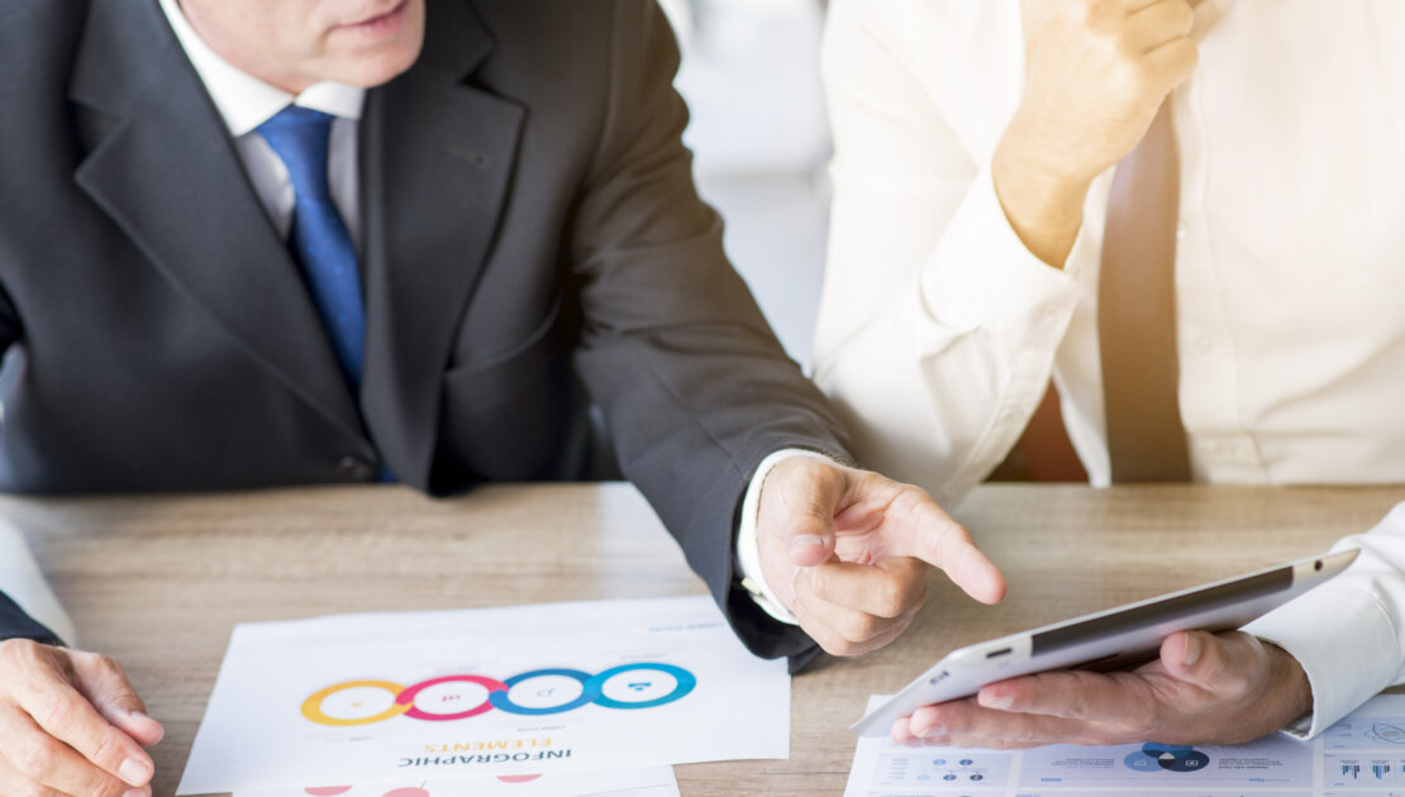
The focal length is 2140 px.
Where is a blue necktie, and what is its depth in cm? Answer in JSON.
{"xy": [320, 232], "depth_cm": 125.2}
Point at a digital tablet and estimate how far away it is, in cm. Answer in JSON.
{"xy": [1106, 634], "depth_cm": 84.5}
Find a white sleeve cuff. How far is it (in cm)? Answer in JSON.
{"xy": [752, 542], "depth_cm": 105.0}
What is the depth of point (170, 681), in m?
1.05
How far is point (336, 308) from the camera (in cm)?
127.5
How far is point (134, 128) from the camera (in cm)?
120.0
